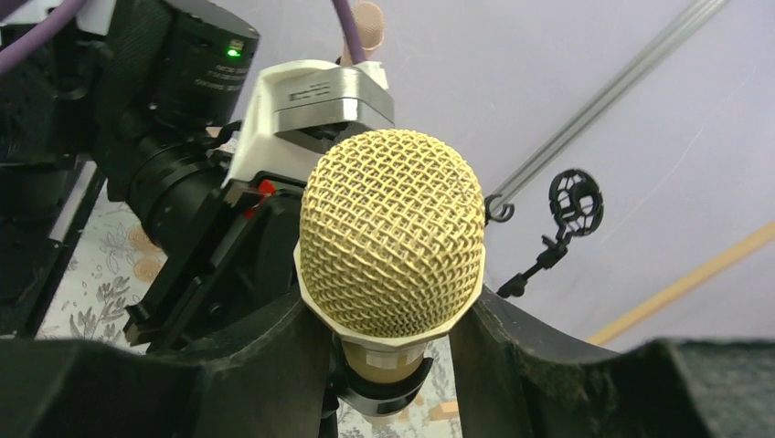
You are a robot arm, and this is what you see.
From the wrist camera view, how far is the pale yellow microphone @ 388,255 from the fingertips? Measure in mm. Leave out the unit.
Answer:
69
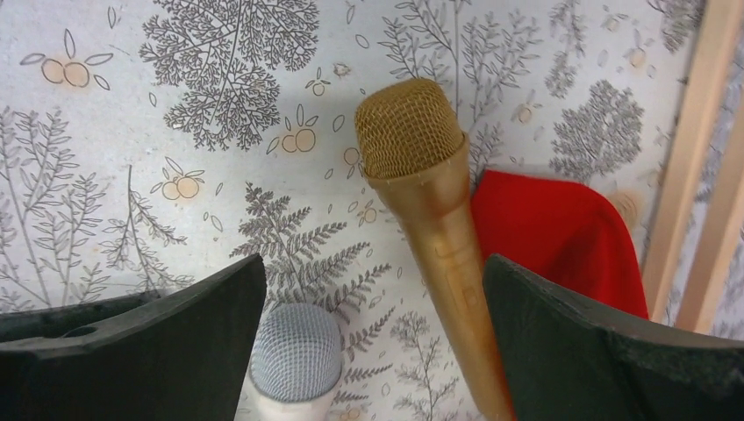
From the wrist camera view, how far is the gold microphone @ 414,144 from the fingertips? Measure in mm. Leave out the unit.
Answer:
49
